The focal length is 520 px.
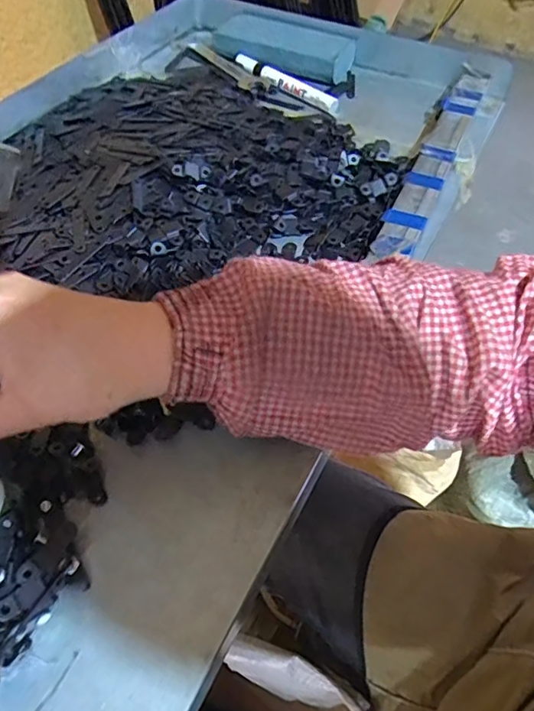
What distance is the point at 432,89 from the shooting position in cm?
57.5

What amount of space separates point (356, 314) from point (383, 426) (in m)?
0.07

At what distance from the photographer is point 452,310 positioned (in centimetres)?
29.2

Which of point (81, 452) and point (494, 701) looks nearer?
point (81, 452)

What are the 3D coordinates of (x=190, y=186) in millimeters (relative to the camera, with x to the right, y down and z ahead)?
(-64, -142, 440)

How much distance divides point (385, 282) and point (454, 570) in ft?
0.92

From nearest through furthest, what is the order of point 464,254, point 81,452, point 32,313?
point 32,313
point 81,452
point 464,254

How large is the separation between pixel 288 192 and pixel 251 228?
5.0 centimetres

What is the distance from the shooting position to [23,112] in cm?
49.6

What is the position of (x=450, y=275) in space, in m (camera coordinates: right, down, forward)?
(0.105, -0.046, 0.299)

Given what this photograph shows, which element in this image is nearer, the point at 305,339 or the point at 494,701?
the point at 305,339

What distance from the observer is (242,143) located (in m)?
0.50

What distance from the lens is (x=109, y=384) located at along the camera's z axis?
24.4 cm

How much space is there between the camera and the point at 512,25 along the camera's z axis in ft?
7.17

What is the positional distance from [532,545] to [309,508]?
19.2 cm

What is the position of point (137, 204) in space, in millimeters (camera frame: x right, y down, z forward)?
(-104, -121, 418)

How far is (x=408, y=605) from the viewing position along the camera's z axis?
438 mm

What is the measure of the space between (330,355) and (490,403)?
94 millimetres

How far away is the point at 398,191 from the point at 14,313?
0.33 metres

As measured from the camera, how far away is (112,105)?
52.7 centimetres

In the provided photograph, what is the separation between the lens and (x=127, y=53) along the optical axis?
57.9 centimetres

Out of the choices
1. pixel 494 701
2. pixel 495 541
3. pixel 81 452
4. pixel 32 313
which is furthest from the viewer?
pixel 495 541

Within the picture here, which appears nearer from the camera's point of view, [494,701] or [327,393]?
[327,393]
